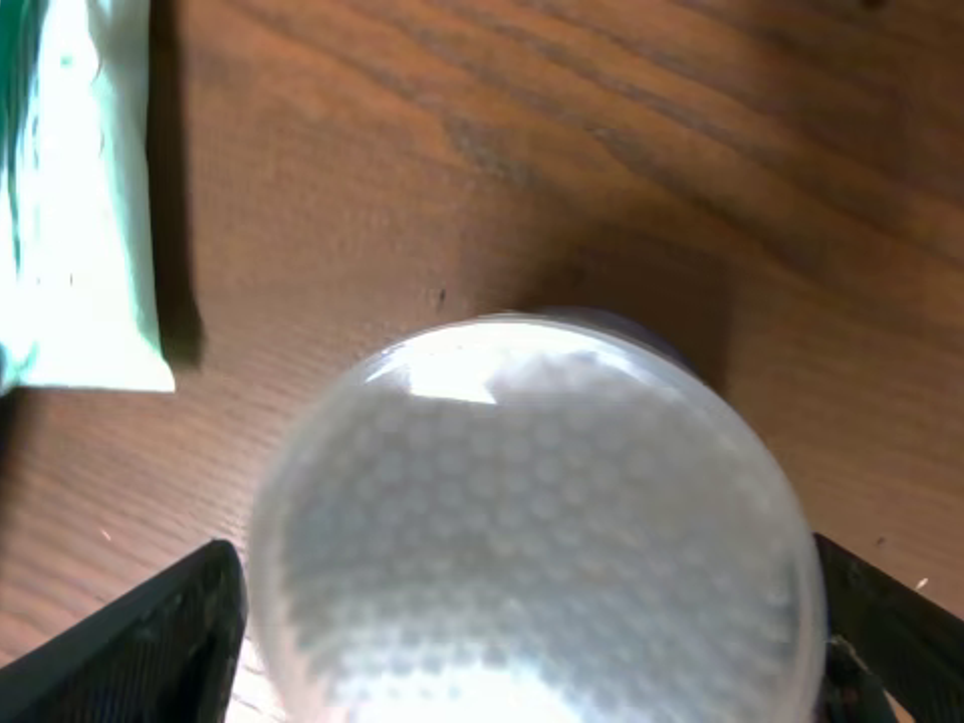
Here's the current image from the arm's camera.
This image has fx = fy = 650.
**Let me know the depth of the dimpled round white cap near <531, 551>. I need it in cm.**
10 cm

